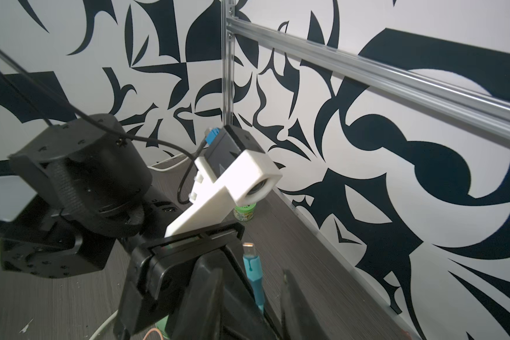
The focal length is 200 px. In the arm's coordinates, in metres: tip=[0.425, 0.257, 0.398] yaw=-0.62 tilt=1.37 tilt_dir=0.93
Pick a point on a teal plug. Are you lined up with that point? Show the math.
Teal plug: pixel (251, 264)
Where the gripper would land if lowered straight down: (254, 312)
Error right in the image ≈ -0.005 m
Error up in the image ≈ 0.015 m
Image right, in the arm's axes = (cos(yaw), sin(yaw)) = (cos(-0.62), sin(-0.62)) = (0.814, -0.581)
Image up, in the arm's axes = (-sin(yaw), cos(yaw)) = (0.581, 0.814)
Move = error right · image right + error up · image up = -0.005 · (0.814, -0.581) + 0.015 · (0.581, 0.814) = (0.005, 0.015) m
Target = tip + move = (0.425, 0.257) + (0.005, 0.015) = (0.430, 0.272) m
Distance to move = √(0.005² + 0.015²) = 0.016 m
Lined up (within 0.02 m)? 0.016 < 0.02, so yes
